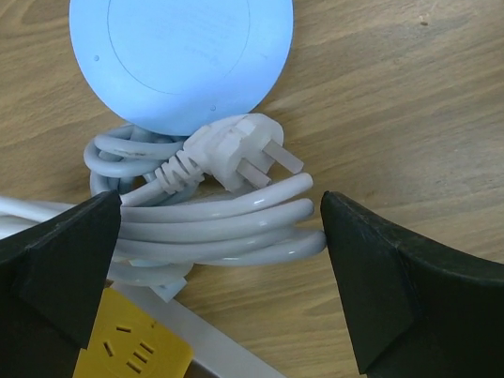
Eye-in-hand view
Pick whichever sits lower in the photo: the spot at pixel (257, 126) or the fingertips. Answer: the fingertips
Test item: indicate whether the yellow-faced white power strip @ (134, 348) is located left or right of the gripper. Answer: left
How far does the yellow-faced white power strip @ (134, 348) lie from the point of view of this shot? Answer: 17.2 cm
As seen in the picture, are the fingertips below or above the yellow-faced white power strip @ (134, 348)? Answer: above
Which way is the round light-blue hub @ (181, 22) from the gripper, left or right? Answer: left
